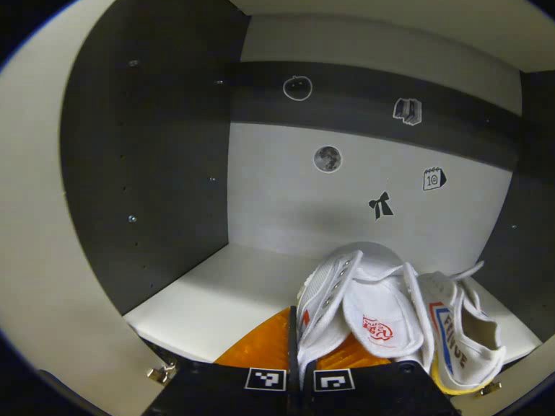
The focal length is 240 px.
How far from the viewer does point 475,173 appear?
0.269 meters

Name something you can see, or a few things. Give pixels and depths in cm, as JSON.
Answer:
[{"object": "shoe cabinet", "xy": [138, 163], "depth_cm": 18.3}]

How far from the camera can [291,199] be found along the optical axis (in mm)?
380

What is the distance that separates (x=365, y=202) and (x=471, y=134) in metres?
0.224

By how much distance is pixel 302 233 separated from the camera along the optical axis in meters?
0.403

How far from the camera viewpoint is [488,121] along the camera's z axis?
0.735 ft

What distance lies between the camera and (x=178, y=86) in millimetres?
204

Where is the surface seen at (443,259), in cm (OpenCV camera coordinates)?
(31.2, 11.3, 34.5)

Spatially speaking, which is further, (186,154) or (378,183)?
(378,183)

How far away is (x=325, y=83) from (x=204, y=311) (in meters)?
0.368

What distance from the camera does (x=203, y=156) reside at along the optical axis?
0.993 feet

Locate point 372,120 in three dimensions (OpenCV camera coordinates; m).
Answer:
(0.133, -0.145, 0.291)

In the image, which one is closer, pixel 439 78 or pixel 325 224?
pixel 439 78

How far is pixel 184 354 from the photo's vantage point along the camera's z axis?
150 mm

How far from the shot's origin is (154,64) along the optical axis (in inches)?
5.98

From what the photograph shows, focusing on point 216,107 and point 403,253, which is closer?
point 216,107

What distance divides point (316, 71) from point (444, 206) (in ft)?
1.050

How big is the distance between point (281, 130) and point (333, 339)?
12.52 inches
